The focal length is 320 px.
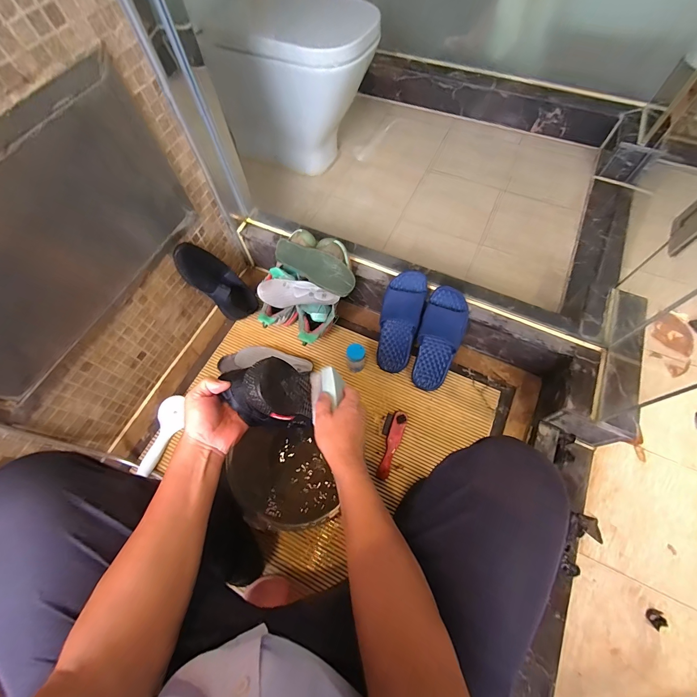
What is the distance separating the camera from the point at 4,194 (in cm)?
49.7

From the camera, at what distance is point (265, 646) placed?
27.9 cm

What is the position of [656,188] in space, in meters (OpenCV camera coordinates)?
(1.157, -0.602, 1.214)

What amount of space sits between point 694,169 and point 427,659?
1.801m

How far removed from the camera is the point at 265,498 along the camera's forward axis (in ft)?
2.155

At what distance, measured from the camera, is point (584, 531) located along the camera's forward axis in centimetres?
73.3

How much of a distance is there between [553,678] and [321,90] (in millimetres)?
1635

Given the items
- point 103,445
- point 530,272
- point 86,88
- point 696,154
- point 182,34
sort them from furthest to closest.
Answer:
point 696,154 → point 530,272 → point 103,445 → point 182,34 → point 86,88

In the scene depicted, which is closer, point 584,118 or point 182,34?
point 182,34

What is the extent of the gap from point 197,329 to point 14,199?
545 mm

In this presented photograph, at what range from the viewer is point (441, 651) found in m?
0.294

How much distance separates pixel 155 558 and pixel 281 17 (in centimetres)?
155.7

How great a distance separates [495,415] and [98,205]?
3.314 ft

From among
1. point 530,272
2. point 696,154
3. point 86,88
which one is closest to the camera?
point 86,88

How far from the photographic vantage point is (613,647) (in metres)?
0.647

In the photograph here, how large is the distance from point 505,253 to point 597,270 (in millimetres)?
284

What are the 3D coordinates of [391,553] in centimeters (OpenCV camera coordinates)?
(4.6, 22.3, 35.1)

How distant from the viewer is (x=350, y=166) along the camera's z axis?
1.351 meters

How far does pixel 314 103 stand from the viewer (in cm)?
109.0

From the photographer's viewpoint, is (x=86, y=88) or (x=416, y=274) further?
(x=416, y=274)

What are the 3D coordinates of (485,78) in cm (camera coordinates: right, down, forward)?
(56.2, -111.2, 132.7)

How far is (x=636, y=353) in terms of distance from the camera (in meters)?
0.767

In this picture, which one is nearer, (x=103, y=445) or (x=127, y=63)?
(x=127, y=63)
